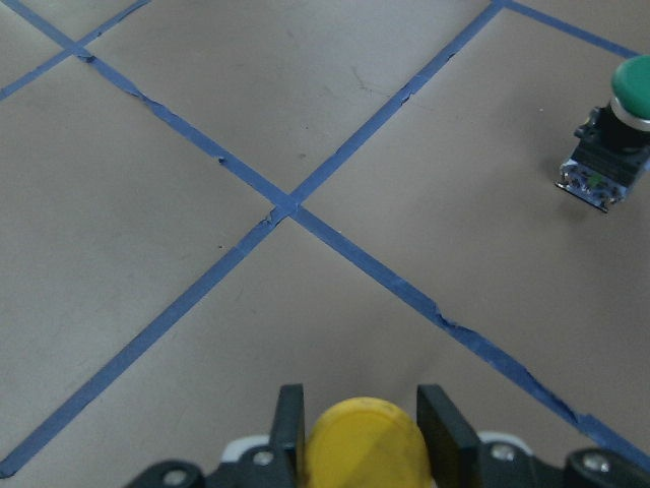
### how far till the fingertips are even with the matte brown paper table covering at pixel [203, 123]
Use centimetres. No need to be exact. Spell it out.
eighteen centimetres

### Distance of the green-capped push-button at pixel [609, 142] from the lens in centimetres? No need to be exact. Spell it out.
twenty-four centimetres

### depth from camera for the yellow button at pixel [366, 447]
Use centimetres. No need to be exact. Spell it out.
fourteen centimetres

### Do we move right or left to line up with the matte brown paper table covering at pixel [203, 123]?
left

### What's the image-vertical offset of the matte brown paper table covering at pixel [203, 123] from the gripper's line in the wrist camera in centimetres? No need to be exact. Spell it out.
up: twelve centimetres

